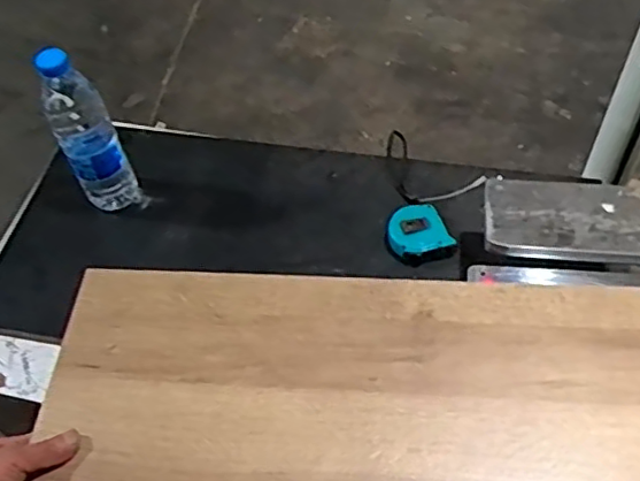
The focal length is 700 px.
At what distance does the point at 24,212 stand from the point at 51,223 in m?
0.036

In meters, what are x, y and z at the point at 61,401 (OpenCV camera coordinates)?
(-0.247, 0.153, 0.667)

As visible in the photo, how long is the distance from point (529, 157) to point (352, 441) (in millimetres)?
1660

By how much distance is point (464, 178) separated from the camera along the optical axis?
2.945ft

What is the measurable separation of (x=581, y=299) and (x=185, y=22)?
193.0cm

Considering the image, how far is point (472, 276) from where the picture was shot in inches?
28.53

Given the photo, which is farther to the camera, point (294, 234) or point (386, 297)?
point (294, 234)

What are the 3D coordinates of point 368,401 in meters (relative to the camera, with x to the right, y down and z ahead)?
(0.044, 0.146, 0.636)

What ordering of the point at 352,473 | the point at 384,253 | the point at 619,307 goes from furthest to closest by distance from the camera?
the point at 384,253 → the point at 619,307 → the point at 352,473

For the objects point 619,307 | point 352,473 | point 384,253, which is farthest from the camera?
point 384,253

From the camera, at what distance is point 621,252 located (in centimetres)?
71.5

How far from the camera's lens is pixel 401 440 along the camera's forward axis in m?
0.613

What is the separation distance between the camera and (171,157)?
38.10 inches

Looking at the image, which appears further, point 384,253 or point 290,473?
point 384,253

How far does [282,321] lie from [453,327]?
16.9 centimetres

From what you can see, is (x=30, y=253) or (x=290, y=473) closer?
(x=290, y=473)

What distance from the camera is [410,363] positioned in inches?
26.03

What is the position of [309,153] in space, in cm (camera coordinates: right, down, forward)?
(-1.4, -11.5, 92.4)

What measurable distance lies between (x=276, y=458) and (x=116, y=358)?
0.620 feet

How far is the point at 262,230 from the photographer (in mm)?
856

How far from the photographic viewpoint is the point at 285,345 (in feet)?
2.229

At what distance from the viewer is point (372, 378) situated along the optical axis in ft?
2.132

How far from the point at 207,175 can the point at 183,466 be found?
0.422m
